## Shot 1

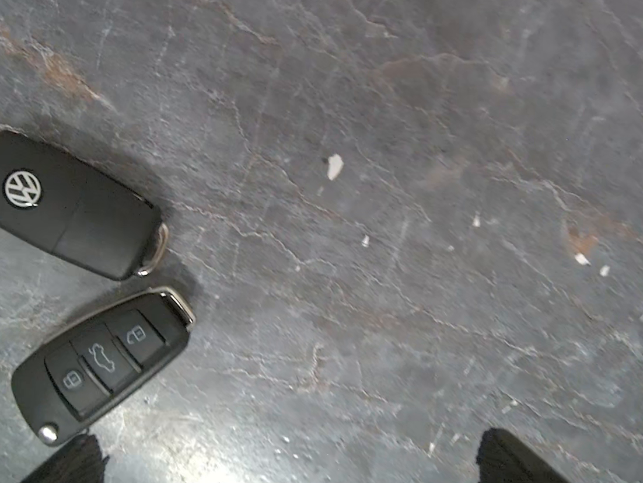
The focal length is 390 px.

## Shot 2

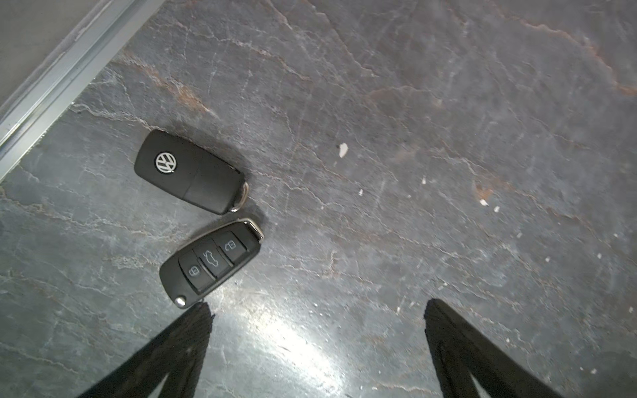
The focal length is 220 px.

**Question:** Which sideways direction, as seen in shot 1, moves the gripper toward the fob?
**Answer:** Left.

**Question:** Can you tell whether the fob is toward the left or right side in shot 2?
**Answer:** Left.

